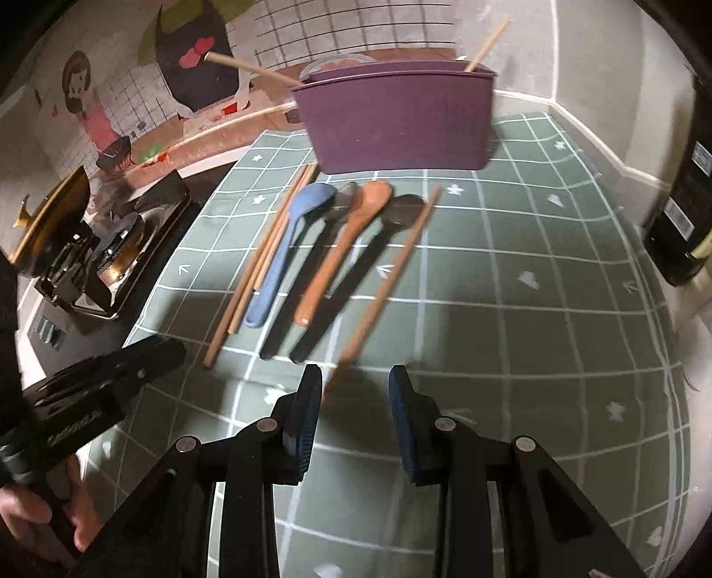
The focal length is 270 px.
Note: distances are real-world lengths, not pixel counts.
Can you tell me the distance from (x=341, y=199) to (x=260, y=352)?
0.15 metres

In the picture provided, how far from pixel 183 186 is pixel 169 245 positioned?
0.326ft

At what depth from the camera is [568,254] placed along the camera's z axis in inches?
6.32

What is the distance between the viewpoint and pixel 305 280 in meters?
0.19

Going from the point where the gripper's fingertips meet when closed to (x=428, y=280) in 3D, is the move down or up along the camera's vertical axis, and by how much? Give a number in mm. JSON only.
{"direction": "up", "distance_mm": 50}

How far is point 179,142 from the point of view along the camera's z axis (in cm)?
40.3

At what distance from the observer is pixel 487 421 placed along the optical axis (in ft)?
0.38

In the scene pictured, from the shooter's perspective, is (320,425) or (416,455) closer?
(416,455)

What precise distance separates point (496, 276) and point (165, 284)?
0.947 feet

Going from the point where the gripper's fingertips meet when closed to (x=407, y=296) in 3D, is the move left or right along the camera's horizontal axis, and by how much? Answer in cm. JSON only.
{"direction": "right", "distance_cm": 3.2}

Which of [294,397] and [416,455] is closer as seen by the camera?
[416,455]

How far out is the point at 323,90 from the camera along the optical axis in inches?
7.38

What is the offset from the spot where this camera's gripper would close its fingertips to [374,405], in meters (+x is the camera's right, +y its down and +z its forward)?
(0.009, 0.016, 0.005)

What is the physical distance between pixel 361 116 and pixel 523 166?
176 millimetres

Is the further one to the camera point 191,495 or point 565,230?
point 565,230

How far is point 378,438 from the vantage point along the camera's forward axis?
12.4cm

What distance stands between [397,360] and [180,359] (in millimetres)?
135

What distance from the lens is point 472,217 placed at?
0.20 m

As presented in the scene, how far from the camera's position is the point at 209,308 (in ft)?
0.65

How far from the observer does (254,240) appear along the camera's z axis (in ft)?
0.77

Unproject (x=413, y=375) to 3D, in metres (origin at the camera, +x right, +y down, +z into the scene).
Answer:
(0.031, 0.038, 0.139)

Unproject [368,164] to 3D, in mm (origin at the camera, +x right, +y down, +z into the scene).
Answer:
(14, -140, 254)

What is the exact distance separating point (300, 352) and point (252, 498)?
4.46 inches

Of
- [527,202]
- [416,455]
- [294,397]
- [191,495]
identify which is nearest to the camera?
[191,495]

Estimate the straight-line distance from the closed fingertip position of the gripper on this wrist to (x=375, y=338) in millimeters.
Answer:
33

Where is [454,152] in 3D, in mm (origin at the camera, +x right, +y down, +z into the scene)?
(95, -145, 224)

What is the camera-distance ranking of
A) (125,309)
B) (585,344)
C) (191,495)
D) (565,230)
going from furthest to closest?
(125,309)
(565,230)
(585,344)
(191,495)
